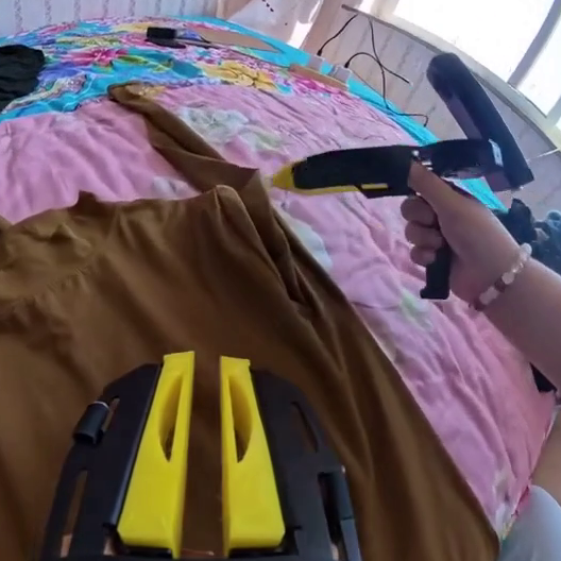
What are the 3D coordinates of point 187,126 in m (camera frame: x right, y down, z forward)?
(-0.116, -0.220, 0.387)

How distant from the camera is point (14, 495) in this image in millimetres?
103

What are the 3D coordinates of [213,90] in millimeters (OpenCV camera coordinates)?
(-113, -396, 556)

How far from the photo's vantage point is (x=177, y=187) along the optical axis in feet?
1.08

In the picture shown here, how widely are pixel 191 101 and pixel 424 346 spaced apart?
52.6 cm

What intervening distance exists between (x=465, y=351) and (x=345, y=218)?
0.23m

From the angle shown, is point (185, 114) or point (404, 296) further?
point (185, 114)

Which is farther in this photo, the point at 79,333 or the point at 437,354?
the point at 437,354

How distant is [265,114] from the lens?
53.4 cm

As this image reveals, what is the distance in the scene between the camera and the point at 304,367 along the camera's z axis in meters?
0.24

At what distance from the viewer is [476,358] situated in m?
0.36

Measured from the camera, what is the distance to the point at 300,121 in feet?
1.88

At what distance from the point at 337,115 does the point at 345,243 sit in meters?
0.50

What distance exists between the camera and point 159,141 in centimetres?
36.8

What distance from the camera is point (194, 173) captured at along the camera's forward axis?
343 millimetres

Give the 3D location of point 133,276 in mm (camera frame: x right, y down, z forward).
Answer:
(-124, -7, 237)

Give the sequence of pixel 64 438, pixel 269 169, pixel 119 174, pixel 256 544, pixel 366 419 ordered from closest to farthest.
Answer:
pixel 256 544 < pixel 64 438 < pixel 366 419 < pixel 119 174 < pixel 269 169

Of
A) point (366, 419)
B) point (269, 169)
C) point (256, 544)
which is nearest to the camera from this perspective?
point (256, 544)

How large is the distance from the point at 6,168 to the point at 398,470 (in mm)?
537

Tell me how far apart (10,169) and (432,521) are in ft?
1.97

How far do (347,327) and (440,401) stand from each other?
5.42 inches

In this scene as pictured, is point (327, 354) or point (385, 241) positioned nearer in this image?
point (327, 354)

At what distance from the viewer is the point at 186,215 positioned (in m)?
0.29
